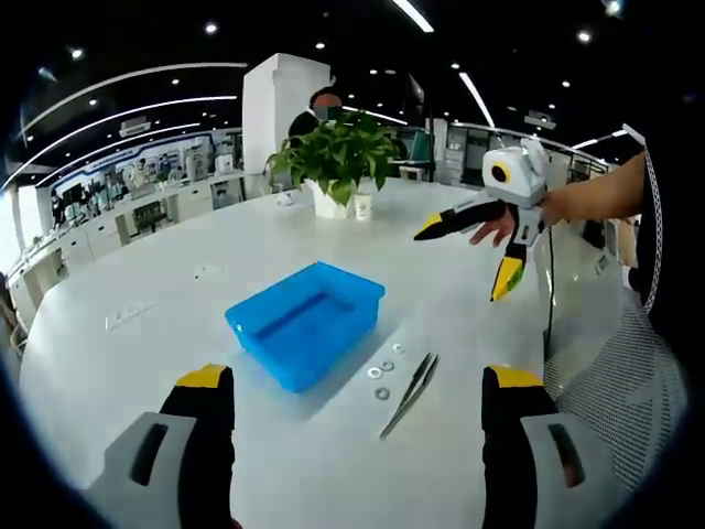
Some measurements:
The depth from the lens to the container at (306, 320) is 12.1 inches.
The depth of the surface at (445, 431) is 6.5 inches.
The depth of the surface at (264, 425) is 6.6 inches.
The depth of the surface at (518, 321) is 11.6 inches.
